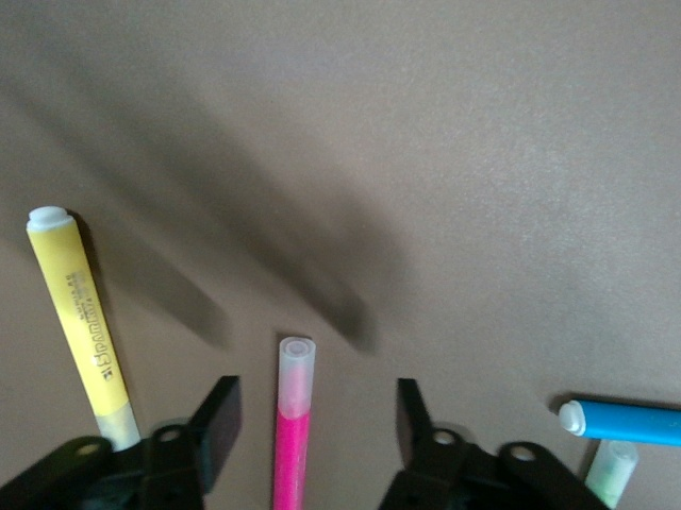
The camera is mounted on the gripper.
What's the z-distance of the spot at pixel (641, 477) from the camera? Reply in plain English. About 0.205 m.
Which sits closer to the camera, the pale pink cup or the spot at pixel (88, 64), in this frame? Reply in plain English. This photo doesn't show any pale pink cup.
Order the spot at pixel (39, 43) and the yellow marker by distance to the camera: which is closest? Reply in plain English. Looks like the spot at pixel (39, 43).
